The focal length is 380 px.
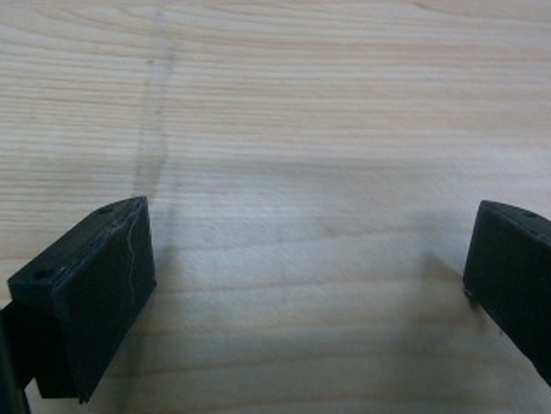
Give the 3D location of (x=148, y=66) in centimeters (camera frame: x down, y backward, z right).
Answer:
(-5.0, -13.4, -4.5)

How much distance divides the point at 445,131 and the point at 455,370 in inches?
2.82

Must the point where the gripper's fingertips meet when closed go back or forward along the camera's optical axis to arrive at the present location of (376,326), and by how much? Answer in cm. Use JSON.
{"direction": "back", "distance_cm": 2.0}

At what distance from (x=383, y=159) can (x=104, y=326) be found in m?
0.09

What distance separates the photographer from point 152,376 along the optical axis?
0.09 metres

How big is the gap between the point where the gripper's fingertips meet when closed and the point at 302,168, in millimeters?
20

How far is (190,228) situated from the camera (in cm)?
10.6

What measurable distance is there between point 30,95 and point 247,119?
7.6cm

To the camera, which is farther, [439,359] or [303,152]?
[303,152]

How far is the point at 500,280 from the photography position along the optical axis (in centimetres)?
7.9

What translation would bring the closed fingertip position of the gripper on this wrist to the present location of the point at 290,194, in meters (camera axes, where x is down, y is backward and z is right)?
(-0.011, 0.003, -0.005)

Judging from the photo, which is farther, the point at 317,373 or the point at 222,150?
the point at 222,150

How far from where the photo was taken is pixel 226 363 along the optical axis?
90mm

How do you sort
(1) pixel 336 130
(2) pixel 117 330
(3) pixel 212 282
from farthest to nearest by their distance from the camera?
1. (1) pixel 336 130
2. (3) pixel 212 282
3. (2) pixel 117 330

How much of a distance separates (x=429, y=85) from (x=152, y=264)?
108 mm

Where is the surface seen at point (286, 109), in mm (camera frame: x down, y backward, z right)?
(-32, -125, 4)

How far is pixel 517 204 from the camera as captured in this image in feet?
0.36

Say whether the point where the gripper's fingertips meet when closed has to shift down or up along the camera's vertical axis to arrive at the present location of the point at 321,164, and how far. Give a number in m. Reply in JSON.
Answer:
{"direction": "up", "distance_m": 0.021}

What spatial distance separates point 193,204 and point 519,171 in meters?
0.10

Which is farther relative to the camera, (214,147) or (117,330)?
(214,147)

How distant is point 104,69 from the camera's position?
0.13m

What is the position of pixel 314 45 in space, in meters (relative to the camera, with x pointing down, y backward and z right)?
(-0.060, -0.138, 0.014)

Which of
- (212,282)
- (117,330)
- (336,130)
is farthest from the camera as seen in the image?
(336,130)

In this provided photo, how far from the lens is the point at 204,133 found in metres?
0.12

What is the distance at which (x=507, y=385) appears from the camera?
88 mm

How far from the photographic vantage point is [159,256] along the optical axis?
0.10m

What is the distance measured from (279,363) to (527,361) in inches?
2.38
